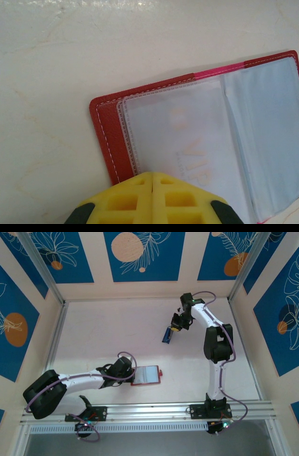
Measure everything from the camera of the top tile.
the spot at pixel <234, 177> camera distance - 4.7 inches.
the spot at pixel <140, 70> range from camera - 3.9 inches.
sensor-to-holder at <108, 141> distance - 3.6 inches.
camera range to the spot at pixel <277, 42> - 5.5 inches.
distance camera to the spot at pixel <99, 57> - 3.6 inches.
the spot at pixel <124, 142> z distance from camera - 3.7 inches.
